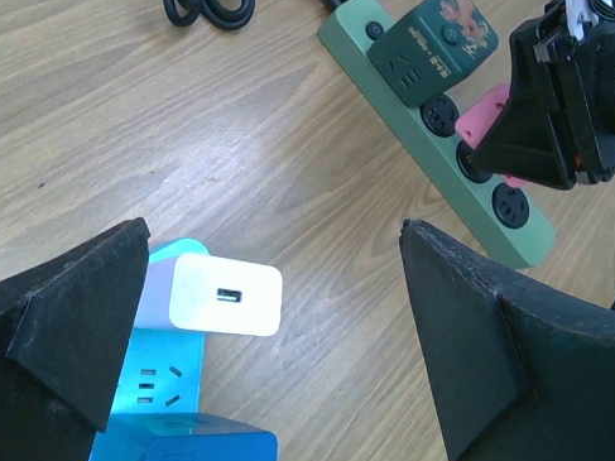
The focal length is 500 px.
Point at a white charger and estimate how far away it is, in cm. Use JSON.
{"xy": [193, 292], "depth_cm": 20.3}
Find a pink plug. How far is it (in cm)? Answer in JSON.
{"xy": [474, 123], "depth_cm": 34.4}
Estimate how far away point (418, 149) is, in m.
0.379
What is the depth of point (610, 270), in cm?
44.9
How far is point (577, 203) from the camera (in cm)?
45.6
